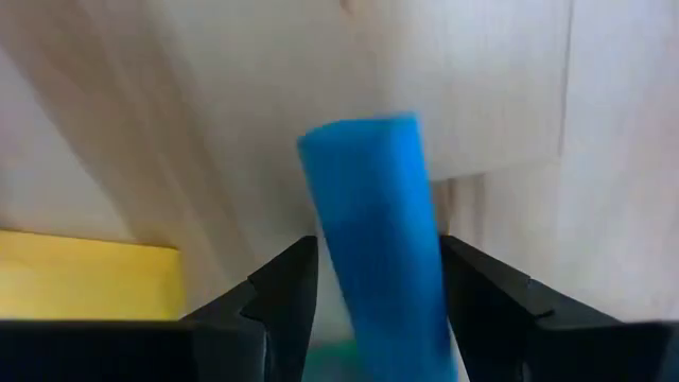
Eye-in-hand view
please estimate depth for the blue block at (376,233)
Answer in a sentence.
That's 8.7 cm.

What's the camera depth reading for the point at (47,285)? Answer in a sentence.
That's 10.6 cm.

depth of the point at (527,334)
Tell me briefly.
6.1 cm.

Which has the larger depth value, the point at (290,223) or the point at (329,365)? Answer in a sentence.
It's the point at (329,365).

The point at (663,166) is less than 7 cm from camera, true?
no

Next, the distance between the point at (114,70) and the point at (527,334). Tell me briefly.
Around 10.9 cm.

distance camera the point at (114,70)
Tell me briefly.
8.6 cm from the camera.

